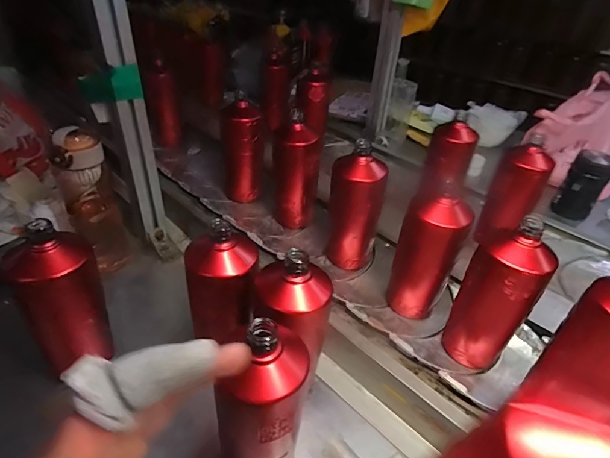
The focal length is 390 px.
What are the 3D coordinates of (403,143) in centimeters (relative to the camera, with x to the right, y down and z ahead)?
(29.0, -25.2, 114.7)

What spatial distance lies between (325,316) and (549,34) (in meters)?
1.86

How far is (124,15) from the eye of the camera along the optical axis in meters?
0.54

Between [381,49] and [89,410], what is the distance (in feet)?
3.31

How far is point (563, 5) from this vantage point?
159.9 centimetres

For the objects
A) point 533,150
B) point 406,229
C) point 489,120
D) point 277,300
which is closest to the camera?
point 277,300

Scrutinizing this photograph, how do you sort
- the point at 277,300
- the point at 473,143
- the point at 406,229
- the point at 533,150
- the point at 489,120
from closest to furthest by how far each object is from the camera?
the point at 277,300 → the point at 406,229 → the point at 533,150 → the point at 473,143 → the point at 489,120

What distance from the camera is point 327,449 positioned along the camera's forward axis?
1.393 ft

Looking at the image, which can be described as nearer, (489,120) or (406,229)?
(406,229)

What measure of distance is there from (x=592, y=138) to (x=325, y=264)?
72.8 cm

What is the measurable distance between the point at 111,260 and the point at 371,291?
0.43m

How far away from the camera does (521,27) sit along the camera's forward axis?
5.636 ft

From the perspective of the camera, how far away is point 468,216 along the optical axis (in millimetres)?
484

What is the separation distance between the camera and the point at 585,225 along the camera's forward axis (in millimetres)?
862

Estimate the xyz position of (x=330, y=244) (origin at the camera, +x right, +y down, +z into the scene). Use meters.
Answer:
(0.044, 0.027, 0.669)

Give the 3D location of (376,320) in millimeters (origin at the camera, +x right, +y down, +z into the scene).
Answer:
(103, 132, 561)

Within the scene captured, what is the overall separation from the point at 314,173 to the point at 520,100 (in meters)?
1.52

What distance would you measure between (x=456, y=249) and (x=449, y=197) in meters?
0.07

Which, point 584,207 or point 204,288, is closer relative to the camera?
point 204,288

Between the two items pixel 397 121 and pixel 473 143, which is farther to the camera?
pixel 397 121

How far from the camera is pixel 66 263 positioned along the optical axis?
385mm

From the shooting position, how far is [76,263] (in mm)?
395

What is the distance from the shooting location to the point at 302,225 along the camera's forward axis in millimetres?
739
